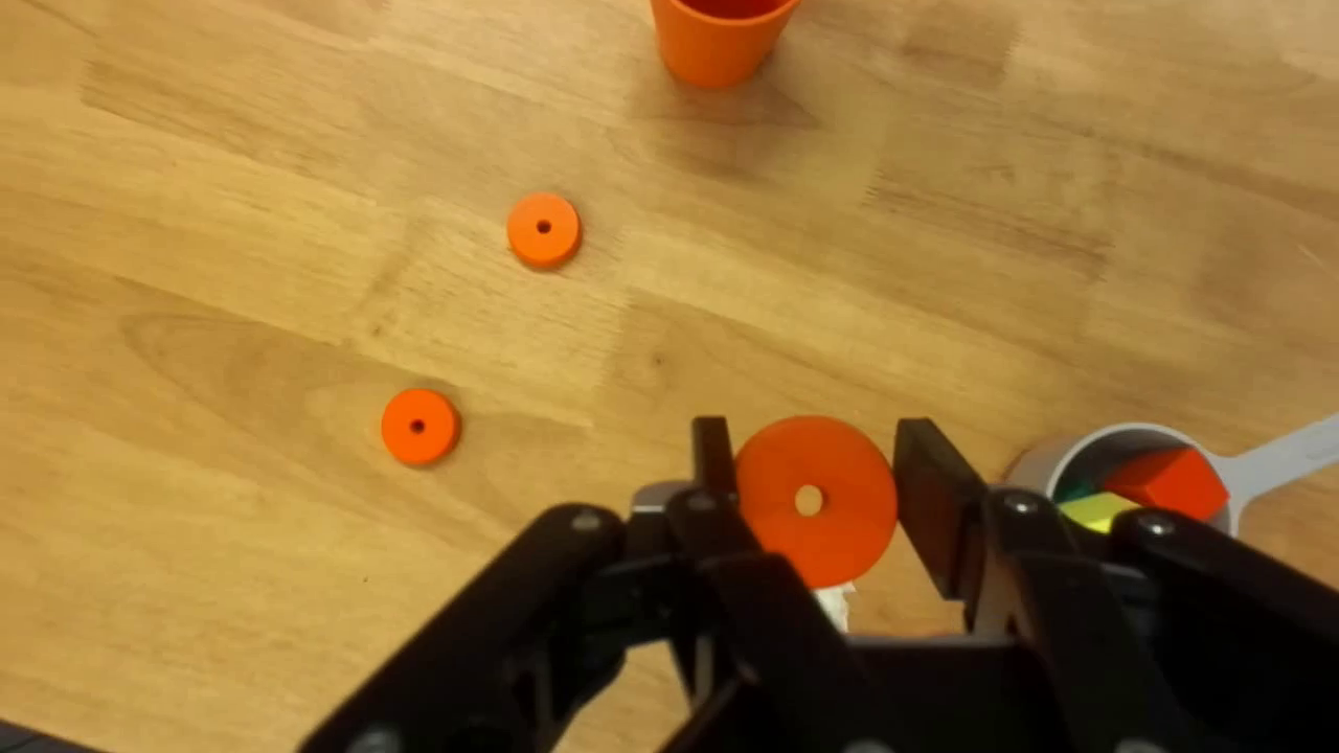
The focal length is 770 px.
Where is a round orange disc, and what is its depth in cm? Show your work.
Location: (421, 421)
Opposite edges: (381, 427), (459, 427)
Apparent size = 459 - 381 = 78 px
Physical size ≈ 3.8 cm
Distance from the camera = focal length × physical size / apparent size = 770 × 3.8 / 78 = 37.5 cm
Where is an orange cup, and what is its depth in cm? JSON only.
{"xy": [718, 35], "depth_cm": 32.6}
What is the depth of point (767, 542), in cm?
15.9
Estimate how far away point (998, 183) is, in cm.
40.4
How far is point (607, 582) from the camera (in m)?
0.113
